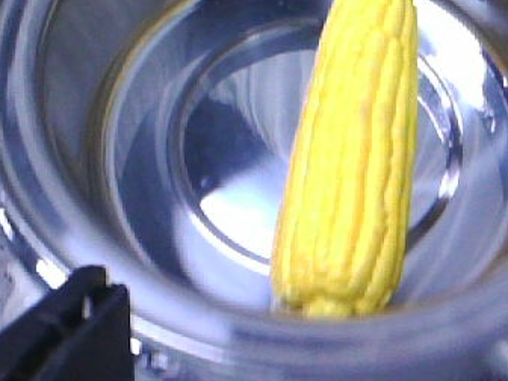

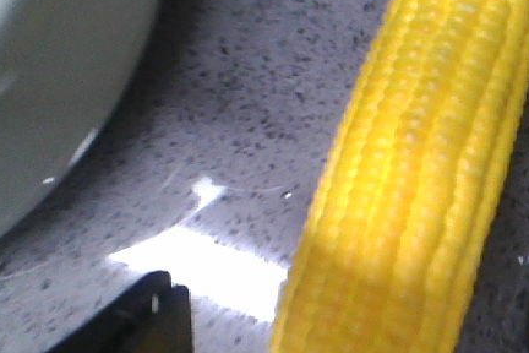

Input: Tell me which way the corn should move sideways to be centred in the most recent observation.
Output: left
